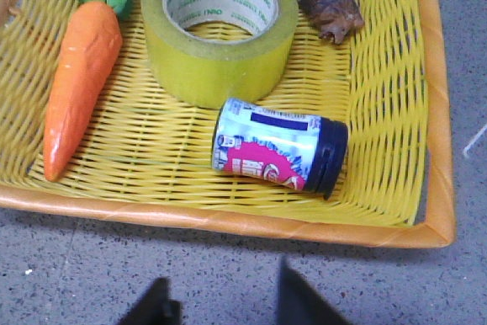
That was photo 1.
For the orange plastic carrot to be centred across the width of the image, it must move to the right.
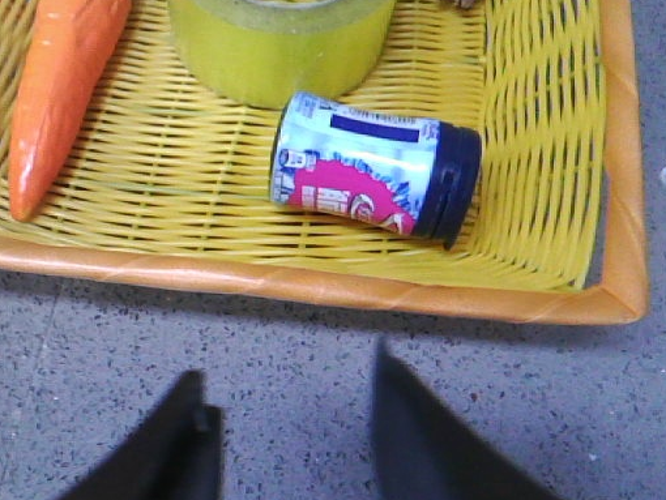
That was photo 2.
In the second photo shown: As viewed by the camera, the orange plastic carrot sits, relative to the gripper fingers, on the left.
